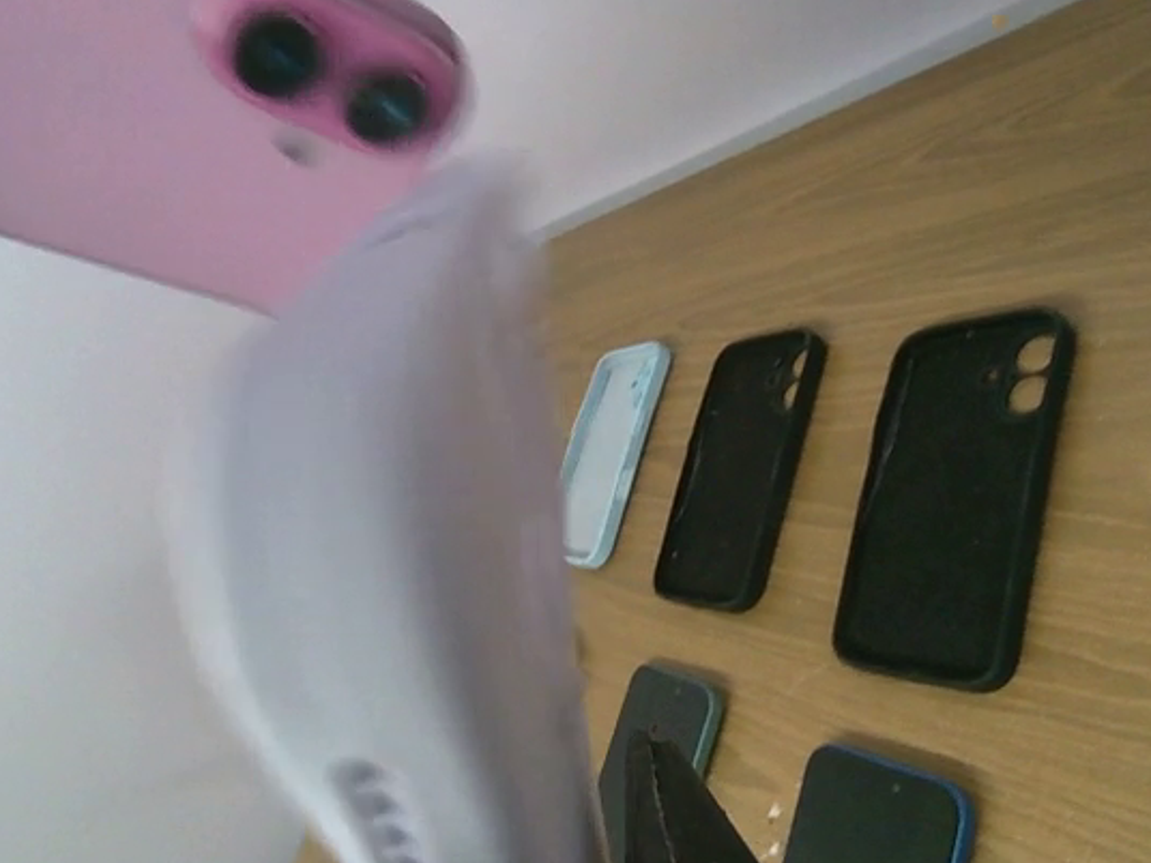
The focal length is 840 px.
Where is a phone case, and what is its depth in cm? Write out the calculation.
Location: (954, 494)
Edges: (920, 678), (985, 321)
Apparent span = sqrt((985 - 920)**2 + (678 - 321)**2) = 363 px
Physical span ~ 15.1 cm
Distance from the camera = focal length * physical span / apparent span = 840 * 15.1 / 363 = 34.9 cm
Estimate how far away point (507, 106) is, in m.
0.66
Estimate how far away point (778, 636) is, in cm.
38.6
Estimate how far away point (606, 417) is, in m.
0.56
